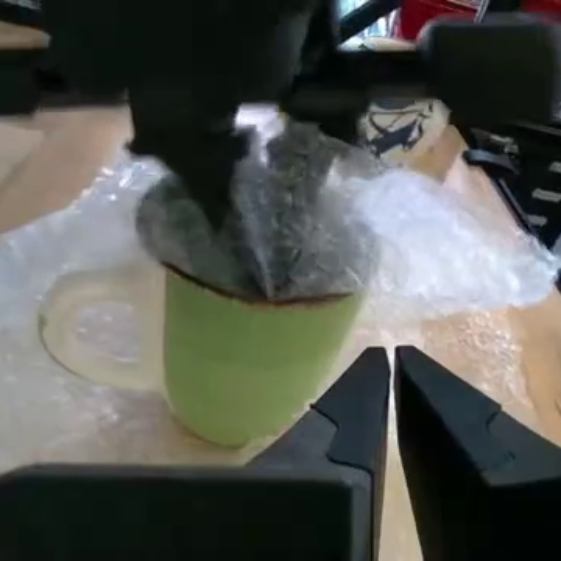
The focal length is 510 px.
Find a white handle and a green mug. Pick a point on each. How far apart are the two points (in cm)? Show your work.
White handle: pixel (128, 285), depth: about 17.1 cm
Green mug: pixel (239, 352), depth: about 16.5 cm
Difference in the image plane: about 4.5 cm
Depth difference = 17.1 - 16.5 = 0.6 cm
Total distance = sqrt(difference in the image plane^2 + depth difference^2) = sqrt(4.5^2 + 0.6^2) = 4.5 cm
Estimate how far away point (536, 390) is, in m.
0.313
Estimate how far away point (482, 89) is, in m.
0.145
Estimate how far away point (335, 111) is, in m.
0.159
